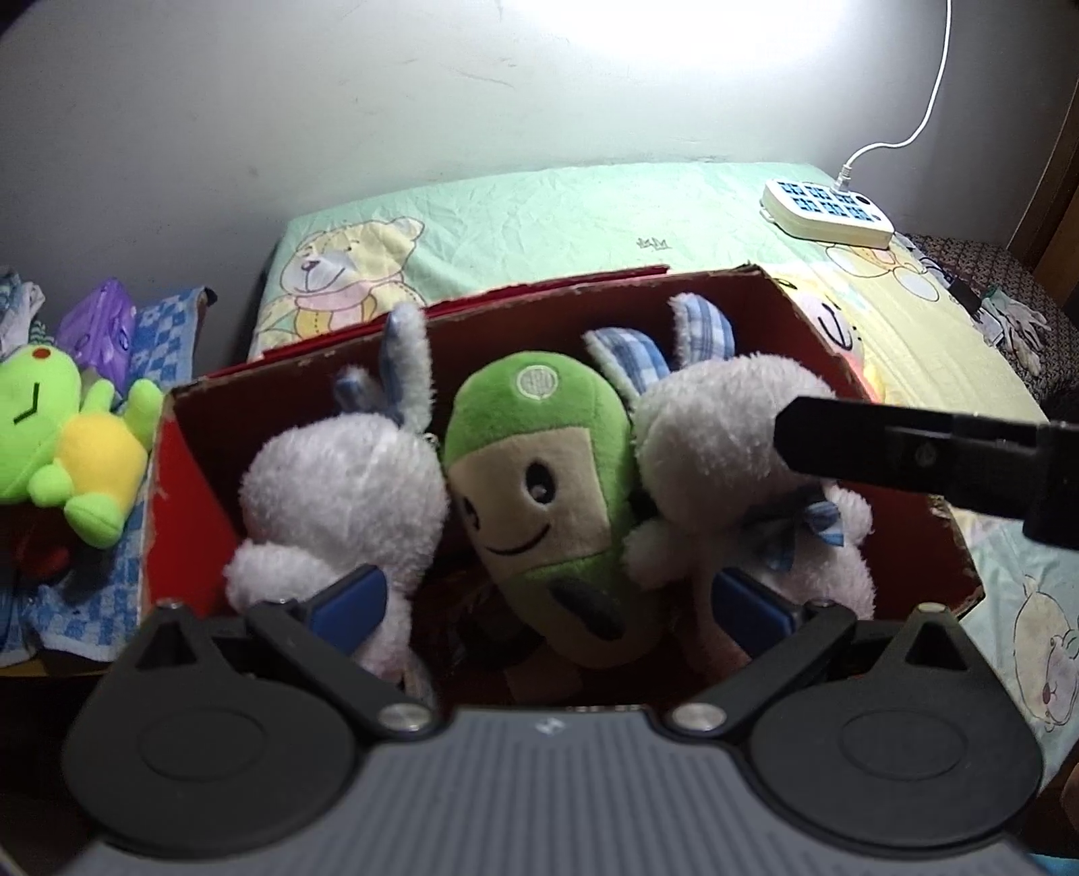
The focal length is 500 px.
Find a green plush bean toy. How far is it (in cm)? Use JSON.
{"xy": [547, 472], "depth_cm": 17.3}
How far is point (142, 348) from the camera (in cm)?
39.5
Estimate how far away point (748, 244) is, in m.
0.478
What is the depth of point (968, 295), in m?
0.627
